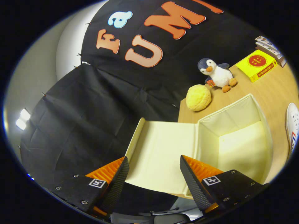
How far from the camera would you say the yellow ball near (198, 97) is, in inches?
19.0 inches

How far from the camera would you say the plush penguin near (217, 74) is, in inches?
15.6 inches

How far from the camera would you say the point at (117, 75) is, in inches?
38.6 inches

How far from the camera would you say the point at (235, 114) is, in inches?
8.5 inches

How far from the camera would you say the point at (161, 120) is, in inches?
40.1 inches

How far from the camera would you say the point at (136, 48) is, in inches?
26.2 inches

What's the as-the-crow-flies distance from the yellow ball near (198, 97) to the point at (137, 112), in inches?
25.3 inches

